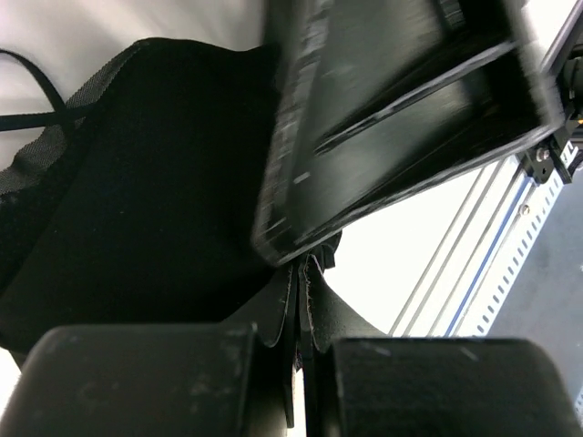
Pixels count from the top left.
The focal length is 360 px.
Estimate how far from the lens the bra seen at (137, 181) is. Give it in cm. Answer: The camera is 15.1 centimetres from the bra seen at (137, 181).
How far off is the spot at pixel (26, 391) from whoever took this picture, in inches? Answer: Roughly 1.2 inches from the viewpoint.
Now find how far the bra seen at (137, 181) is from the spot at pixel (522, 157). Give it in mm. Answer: Best guess: 333 millimetres.
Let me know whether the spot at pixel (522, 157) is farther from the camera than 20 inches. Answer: no
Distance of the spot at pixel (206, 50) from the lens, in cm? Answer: It's roughly 16.0 centimetres from the lens.
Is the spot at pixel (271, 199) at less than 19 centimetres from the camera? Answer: yes
